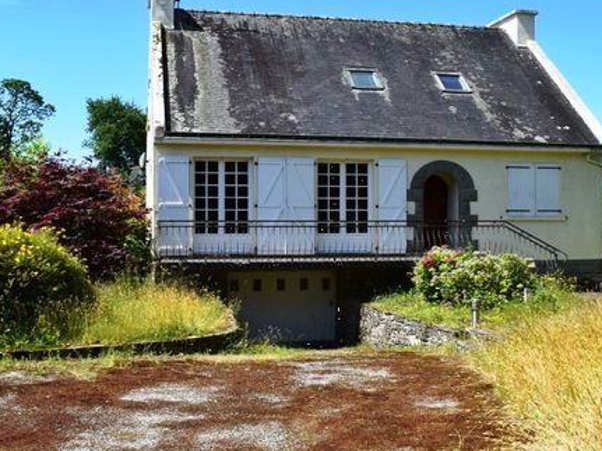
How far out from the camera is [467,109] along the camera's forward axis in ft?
60.5

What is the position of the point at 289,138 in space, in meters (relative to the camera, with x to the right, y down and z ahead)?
(-0.23, -1.78, 16.48)

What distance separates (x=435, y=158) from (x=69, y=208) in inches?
312

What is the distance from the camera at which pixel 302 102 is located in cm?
1767

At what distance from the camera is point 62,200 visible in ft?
46.7

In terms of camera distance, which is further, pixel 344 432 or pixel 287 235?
pixel 287 235

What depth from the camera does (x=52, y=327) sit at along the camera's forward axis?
10097 mm

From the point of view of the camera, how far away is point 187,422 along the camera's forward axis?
6359 millimetres

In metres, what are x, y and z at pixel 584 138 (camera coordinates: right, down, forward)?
(6.43, -1.96, 18.13)

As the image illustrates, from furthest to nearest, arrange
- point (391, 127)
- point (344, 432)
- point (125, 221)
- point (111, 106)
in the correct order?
point (111, 106), point (391, 127), point (125, 221), point (344, 432)

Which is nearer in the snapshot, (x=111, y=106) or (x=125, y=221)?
(x=125, y=221)

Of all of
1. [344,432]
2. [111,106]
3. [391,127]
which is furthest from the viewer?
[111,106]

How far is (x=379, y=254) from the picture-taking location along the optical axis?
17.1m

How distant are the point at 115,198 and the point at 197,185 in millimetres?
2455

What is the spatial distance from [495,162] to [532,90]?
2.89m

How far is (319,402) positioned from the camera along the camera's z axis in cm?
707

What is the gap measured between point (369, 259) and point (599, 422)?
38.3 feet

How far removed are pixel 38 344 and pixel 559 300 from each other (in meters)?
7.22

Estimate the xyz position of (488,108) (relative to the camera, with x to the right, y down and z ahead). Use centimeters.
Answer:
(434, -272, 1857)

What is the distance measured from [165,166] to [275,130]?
7.84 feet

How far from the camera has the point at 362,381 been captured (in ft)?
26.8

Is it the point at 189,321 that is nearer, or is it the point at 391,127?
the point at 189,321

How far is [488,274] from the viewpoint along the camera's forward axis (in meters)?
13.3
